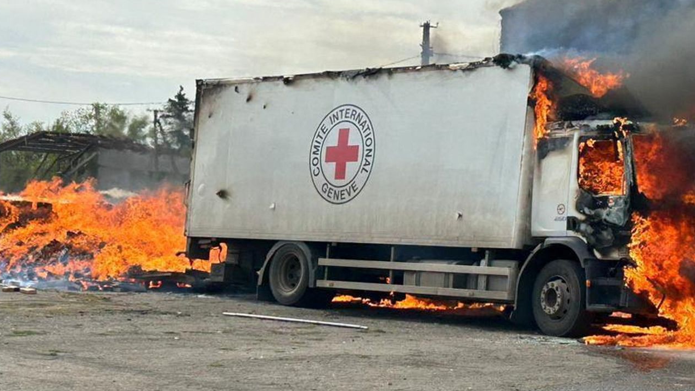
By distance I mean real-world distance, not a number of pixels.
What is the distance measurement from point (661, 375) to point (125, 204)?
14.6 meters

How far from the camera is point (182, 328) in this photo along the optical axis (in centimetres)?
1281

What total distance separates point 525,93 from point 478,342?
3.54m

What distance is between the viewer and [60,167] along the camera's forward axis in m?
43.2

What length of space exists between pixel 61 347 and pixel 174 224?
10686 millimetres

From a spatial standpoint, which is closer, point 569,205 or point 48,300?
point 569,205

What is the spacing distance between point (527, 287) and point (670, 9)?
4453mm

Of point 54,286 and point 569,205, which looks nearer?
point 569,205

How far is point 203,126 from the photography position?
60.9 feet

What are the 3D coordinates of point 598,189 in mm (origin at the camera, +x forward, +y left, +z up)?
(12585, -3134, 72)

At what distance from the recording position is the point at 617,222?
12219mm

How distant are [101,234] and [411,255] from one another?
827cm

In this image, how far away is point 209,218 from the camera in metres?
18.2

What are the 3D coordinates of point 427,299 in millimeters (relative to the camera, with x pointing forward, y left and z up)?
(15338, -1207, -1570)

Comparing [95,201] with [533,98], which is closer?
[533,98]

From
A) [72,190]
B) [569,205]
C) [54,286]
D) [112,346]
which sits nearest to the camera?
[112,346]

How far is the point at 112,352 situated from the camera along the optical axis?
1011 cm

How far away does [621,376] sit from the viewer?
928 cm

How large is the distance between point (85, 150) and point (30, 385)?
3328 cm

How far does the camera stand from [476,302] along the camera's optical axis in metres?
14.1

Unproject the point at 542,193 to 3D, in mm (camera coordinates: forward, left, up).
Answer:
(13290, -2570, 32)

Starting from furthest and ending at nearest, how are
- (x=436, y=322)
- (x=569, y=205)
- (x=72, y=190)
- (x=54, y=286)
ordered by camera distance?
(x=72, y=190), (x=54, y=286), (x=436, y=322), (x=569, y=205)

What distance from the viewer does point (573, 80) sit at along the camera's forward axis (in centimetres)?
1362
